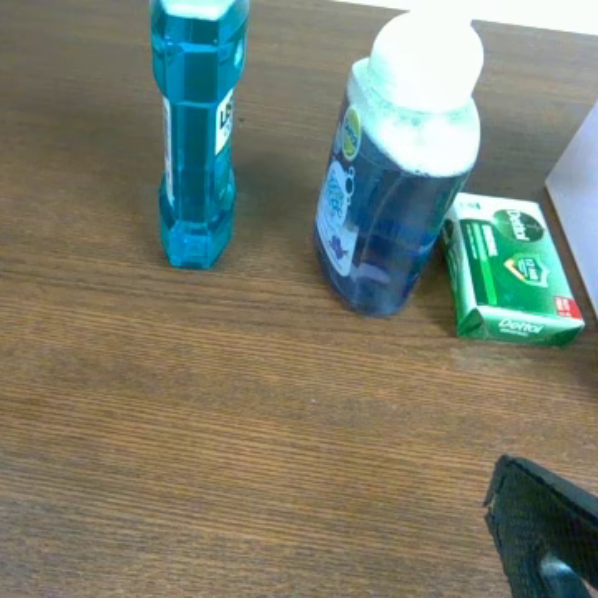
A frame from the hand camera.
(1) To move the dark blue bottle near (391, 198) off the picture by the shortest route, should it be slid left or right?
Solution: right
(2) Hit the green packet near (510, 271) from its right side, as seen in the image: would it move toward the picture's middle?
Solution: yes
(3) Scanning this image right to left, as in Arabic, would you reach the teal bottle near (198, 135) after or before the centre?
Solution: after
(4) With y measured upward from the image's bottom edge, which of the green packet near (510, 271) or the teal bottle near (198, 135) comes first when sorting by y ascending?
Solution: the green packet
(5) Which should a helper touch first if told to work through the objects from left to right in this photo, the teal bottle near (198, 135) or the green packet near (510, 271)?
Solution: the teal bottle
(6) To remove the dark blue bottle near (391, 198) from the shot by discarding one half, right or left, which half goes?
Solution: right
